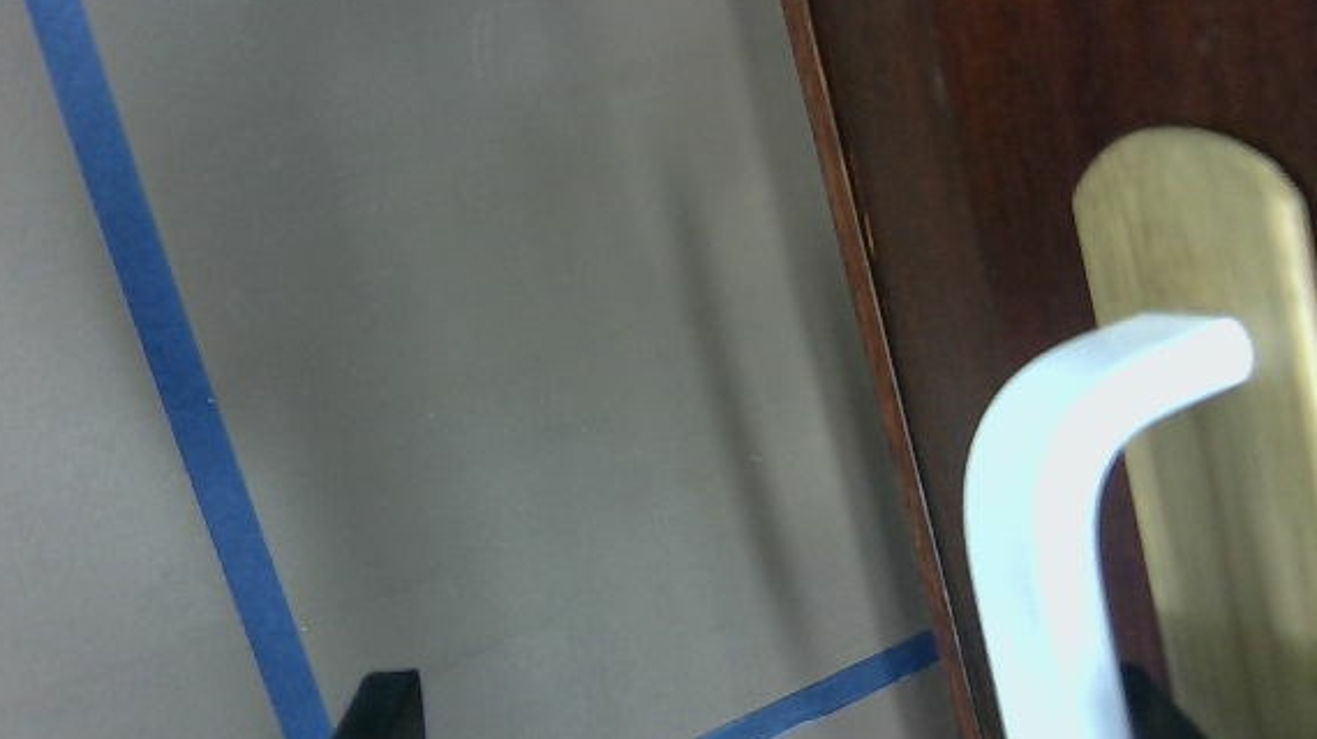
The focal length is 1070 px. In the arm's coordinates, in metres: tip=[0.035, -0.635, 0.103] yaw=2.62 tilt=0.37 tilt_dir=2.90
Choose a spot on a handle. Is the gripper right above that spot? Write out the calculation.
Handle: pixel (1057, 557)
Spot straight below the gripper: (560, 540)
Gap right in the image: about 0.021 m
Gap up in the image: about 0.028 m
Image right, in the arm's axes = (cos(yaw), sin(yaw)) = (cos(2.62), sin(2.62)) = (-0.867, 0.498)
Image up, in the arm's axes = (-sin(yaw), cos(yaw)) = (-0.498, -0.867)
Move = gap right * image right + gap up * image up = 0.021 * (-0.867, 0.498) + 0.028 * (-0.498, -0.867) = (-0.032, -0.014) m
New position = tip + move = (0.035, -0.635) + (-0.032, -0.014) = (0.003, -0.649) m
Length of the move = sqrt((-0.032)^2 + (-0.014)^2) = 0.035 m
Lined up (within 0.02 m)? 0.035 >= 0.02, so no
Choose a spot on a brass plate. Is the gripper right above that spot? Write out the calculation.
Brass plate: pixel (1230, 444)
Spot straight below the gripper: (560, 540)
Gap right in the image: about 0.050 m
Gap up in the image: about 0.039 m
Image right, in the arm's axes = (cos(yaw), sin(yaw)) = (cos(2.62), sin(2.62)) = (-0.867, 0.498)
Image up, in the arm's axes = (-sin(yaw), cos(yaw)) = (-0.498, -0.867)
Move = gap right * image right + gap up * image up = 0.050 * (-0.867, 0.498) + 0.039 * (-0.498, -0.867) = (-0.063, -0.009) m
New position = tip + move = (0.035, -0.635) + (-0.063, -0.009) = (-0.028, -0.644) m
Length of the move = sqrt((-0.063)^2 + (-0.009)^2) = 0.064 m
Lined up (within 0.02 m)? 0.064 >= 0.02, so no
